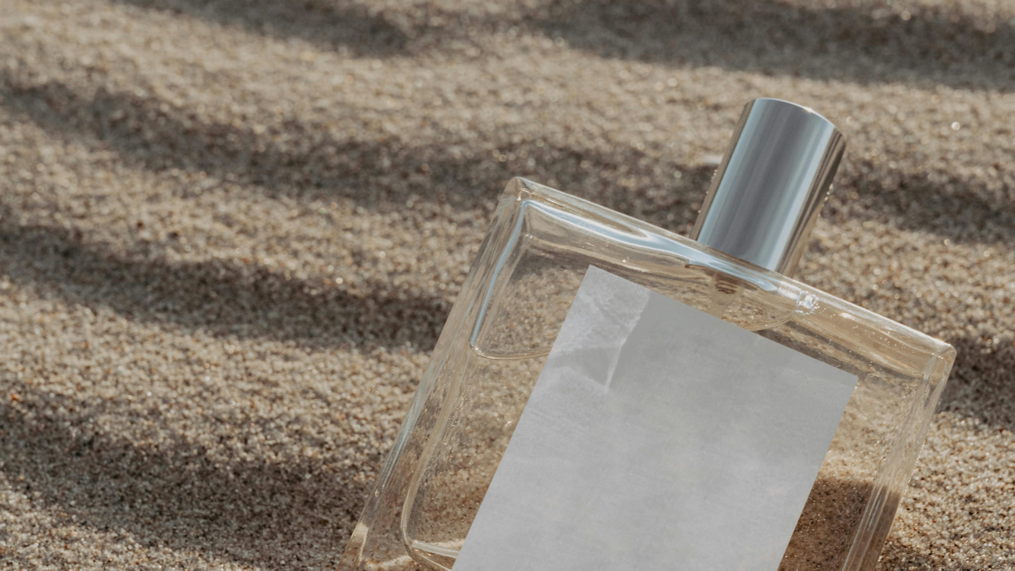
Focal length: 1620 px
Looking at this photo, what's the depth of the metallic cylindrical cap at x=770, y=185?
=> approximately 25.8 centimeters
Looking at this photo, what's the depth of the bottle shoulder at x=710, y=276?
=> approximately 25.7 centimeters
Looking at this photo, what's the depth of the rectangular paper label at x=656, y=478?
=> approximately 25.1 centimeters
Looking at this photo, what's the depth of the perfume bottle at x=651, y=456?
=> approximately 25.1 centimeters
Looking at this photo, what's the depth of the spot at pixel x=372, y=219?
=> approximately 30.6 centimeters
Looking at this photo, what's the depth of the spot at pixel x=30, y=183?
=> approximately 30.8 centimeters
